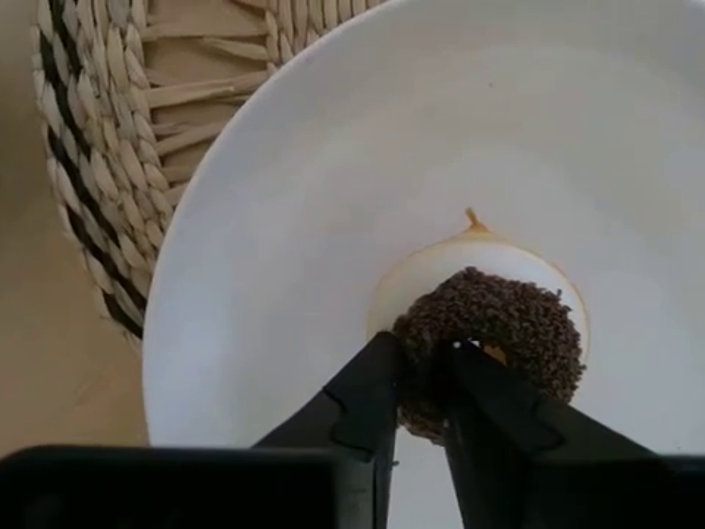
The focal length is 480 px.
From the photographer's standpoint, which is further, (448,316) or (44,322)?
(44,322)

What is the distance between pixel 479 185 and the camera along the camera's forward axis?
13.3cm

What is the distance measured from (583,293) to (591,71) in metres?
0.059

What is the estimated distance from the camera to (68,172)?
0.133 metres

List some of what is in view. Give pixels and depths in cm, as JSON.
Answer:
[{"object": "brown-sprinkled donut", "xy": [500, 326], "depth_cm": 9.7}]

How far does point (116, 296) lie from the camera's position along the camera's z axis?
135 millimetres

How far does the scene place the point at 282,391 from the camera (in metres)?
0.128

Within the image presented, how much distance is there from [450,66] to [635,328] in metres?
0.090

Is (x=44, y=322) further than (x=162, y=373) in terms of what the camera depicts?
Yes

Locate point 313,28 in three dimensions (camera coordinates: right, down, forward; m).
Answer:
(-0.011, -0.066, 0.133)

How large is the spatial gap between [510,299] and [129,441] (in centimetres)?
12.0

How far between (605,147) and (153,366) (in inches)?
5.18

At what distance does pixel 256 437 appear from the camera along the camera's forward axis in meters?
0.125

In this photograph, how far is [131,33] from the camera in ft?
0.431

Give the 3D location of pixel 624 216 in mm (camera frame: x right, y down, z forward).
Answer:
(77, -14, 134)

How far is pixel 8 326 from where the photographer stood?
14.1cm

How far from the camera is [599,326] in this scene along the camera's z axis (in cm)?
13.5
